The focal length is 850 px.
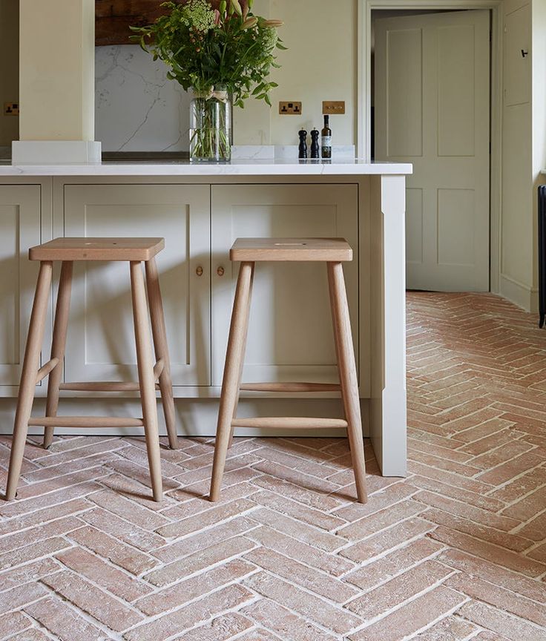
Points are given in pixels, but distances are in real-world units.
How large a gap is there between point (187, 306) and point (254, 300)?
24 cm

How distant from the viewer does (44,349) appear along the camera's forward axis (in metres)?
3.00

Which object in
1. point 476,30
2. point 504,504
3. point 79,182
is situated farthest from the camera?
point 476,30

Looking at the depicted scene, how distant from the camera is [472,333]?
5223 millimetres

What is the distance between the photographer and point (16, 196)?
2.95 m

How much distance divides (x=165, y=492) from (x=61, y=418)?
0.39m

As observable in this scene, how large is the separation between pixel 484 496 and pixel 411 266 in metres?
4.84

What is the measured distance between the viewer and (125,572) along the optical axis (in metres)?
2.02

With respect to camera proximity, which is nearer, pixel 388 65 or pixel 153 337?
pixel 153 337

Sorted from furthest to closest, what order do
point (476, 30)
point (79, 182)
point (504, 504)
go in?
point (476, 30) > point (79, 182) > point (504, 504)

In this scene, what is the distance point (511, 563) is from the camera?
81.7 inches

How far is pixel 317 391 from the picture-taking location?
9.18 feet

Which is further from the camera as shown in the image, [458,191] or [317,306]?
[458,191]

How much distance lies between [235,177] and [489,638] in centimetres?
174

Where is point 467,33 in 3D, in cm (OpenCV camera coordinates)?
(156, -230, 680)

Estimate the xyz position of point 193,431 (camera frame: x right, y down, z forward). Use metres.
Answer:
(-0.29, 0.41, 3.12)

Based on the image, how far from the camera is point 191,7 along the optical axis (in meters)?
2.87

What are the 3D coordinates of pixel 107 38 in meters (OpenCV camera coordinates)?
(-1.11, -1.89, 5.69)

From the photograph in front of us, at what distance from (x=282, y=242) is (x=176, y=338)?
0.56 meters

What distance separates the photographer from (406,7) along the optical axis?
21.3ft

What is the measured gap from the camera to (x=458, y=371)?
424cm

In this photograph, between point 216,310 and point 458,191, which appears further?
point 458,191

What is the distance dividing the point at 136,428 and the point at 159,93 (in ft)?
11.4
